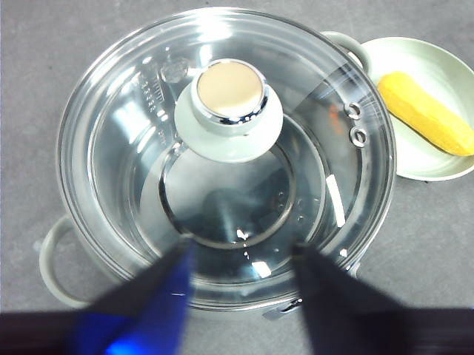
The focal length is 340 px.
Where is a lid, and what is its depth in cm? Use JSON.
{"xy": [332, 148], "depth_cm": 29.6}
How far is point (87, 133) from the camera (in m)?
0.26
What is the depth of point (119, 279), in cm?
21.1
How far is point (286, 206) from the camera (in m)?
0.33
